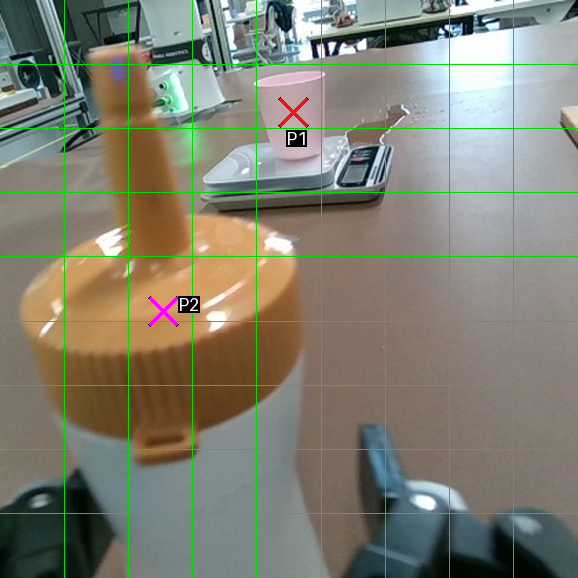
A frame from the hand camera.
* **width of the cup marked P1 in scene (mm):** 65
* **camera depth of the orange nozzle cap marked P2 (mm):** 93
